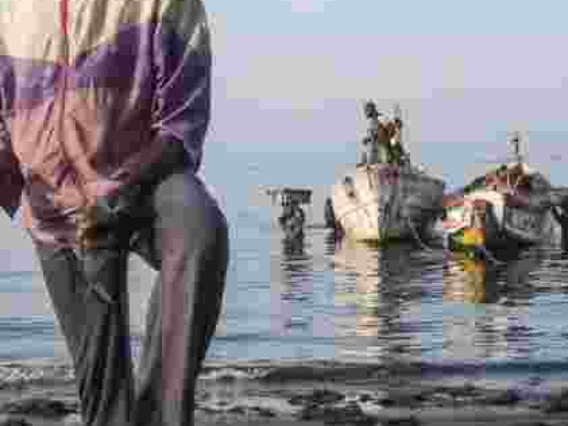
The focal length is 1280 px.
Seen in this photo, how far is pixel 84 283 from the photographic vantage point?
4681 millimetres

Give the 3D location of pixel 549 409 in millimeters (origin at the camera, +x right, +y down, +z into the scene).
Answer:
(2778, 2054, 13479)

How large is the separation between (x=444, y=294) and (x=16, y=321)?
1213cm

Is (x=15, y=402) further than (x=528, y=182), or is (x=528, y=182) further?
(x=528, y=182)

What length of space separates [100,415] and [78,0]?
59.3 inches

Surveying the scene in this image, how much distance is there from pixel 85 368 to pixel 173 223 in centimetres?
76

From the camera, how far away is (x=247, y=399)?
14.4 meters

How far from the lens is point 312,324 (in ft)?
87.7

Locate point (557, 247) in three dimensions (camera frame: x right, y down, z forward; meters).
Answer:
(10.72, 1.35, 50.58)

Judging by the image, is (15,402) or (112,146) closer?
(112,146)

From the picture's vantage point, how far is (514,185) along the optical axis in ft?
160

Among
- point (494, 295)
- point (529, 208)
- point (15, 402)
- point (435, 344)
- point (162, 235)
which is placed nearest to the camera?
point (162, 235)

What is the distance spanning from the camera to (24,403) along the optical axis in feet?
45.1

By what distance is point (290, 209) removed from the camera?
56.8 meters

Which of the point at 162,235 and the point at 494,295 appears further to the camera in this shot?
the point at 494,295

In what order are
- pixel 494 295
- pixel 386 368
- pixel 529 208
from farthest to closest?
pixel 529 208 → pixel 494 295 → pixel 386 368

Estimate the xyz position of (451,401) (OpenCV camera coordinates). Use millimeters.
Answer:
(1860, 2095, 14312)

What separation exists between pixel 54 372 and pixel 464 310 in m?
13.6

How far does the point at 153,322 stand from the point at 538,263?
136ft

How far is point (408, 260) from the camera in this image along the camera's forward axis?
45.6 metres

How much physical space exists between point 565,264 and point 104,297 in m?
41.1

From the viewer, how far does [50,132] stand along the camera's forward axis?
4.56 meters

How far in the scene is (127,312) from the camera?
15.6 ft
